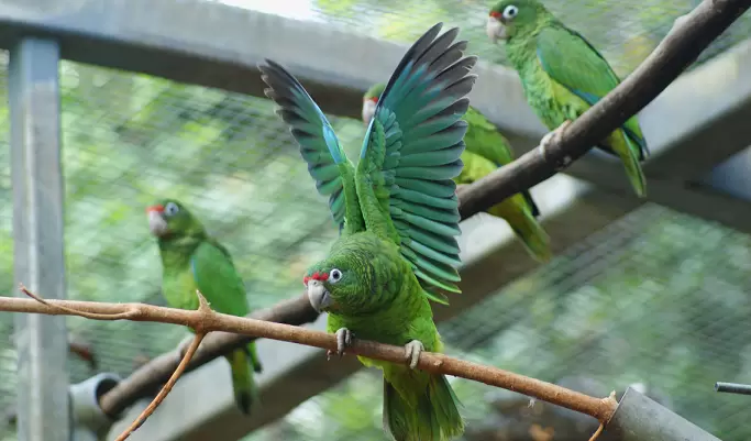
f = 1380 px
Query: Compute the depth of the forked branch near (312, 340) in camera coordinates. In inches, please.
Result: 56.1
